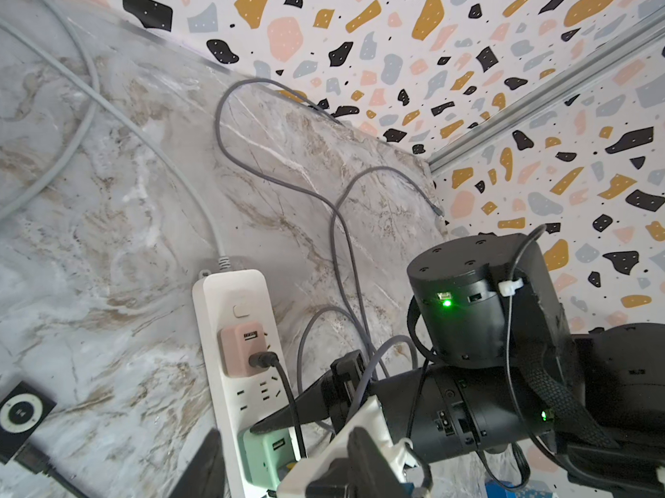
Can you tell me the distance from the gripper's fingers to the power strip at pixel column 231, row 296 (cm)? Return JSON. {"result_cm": 22.9}
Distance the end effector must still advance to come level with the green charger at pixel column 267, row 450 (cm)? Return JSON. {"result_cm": 10.1}
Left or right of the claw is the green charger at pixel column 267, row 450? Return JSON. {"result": "left"}
